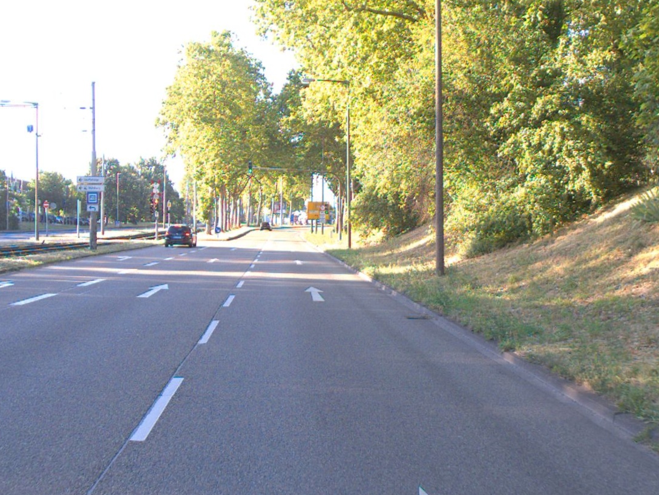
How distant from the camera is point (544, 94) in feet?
91.4

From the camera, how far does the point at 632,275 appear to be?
58.2 feet

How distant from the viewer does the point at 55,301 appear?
64.2 ft

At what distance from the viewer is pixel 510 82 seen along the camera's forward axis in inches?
1095

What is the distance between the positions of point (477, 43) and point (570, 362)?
802 inches

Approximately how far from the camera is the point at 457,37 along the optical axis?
29870 mm

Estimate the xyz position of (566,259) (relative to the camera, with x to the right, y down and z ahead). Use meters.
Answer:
(5.21, 0.24, 21.61)

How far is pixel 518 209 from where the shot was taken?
2702 cm

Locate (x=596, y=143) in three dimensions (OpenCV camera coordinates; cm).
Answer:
(728, -268, 2665)

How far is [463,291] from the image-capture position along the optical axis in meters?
20.9

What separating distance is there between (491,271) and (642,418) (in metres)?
15.7

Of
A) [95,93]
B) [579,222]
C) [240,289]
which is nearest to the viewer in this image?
[240,289]

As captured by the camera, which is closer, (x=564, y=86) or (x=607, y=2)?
(x=564, y=86)

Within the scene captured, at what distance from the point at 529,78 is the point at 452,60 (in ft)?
8.08

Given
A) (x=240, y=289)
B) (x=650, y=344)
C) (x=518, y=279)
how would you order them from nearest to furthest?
(x=650, y=344) < (x=518, y=279) < (x=240, y=289)

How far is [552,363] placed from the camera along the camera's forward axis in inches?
415

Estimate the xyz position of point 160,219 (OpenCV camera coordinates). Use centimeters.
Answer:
(-1292, -210, 7458)

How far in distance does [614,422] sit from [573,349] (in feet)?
11.0

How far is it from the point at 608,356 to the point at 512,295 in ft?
31.3

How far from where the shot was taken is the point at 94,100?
4871 cm

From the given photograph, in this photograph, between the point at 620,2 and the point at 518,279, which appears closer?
the point at 518,279

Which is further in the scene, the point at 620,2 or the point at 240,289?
the point at 620,2

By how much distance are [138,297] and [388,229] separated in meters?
38.2
